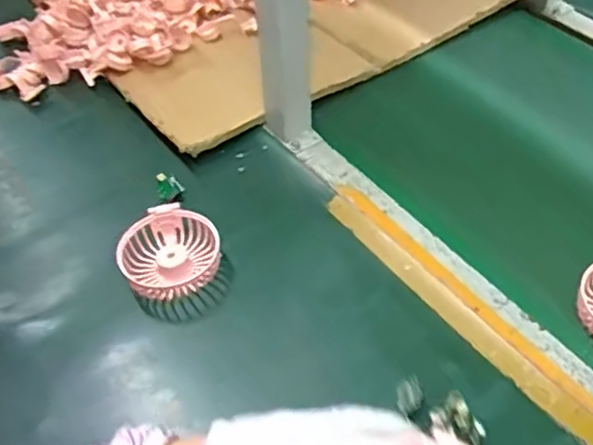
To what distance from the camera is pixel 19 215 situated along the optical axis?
0.646 m

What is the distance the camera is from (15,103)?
0.751 meters

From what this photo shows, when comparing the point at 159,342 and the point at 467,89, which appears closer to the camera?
the point at 159,342

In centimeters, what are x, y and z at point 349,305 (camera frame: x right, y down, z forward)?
(4.8, 7.4, 56.1)

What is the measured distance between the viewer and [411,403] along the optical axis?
1.592ft

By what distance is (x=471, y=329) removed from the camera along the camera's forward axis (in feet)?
1.753

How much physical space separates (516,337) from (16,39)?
0.681 metres

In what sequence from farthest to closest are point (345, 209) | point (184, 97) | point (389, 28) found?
point (389, 28) > point (184, 97) > point (345, 209)

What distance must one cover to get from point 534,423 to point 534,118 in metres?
0.404

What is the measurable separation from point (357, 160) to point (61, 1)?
425 millimetres

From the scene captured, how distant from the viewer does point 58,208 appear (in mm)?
651

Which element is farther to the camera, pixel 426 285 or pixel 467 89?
pixel 467 89

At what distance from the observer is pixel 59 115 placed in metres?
0.748

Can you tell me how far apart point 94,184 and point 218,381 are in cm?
27.4

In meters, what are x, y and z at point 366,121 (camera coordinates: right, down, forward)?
(0.084, -0.121, 0.749)

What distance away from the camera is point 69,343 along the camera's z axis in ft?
1.802

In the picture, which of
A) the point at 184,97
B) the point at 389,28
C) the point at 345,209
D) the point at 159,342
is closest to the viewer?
the point at 159,342

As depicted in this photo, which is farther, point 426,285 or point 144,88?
point 144,88

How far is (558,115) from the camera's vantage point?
29.28 inches

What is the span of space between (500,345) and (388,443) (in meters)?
0.180

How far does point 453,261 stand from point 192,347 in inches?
9.83

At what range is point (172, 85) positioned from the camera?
29.11 inches

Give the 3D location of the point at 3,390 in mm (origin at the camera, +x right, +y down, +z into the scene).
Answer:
(-238, 137, 525)
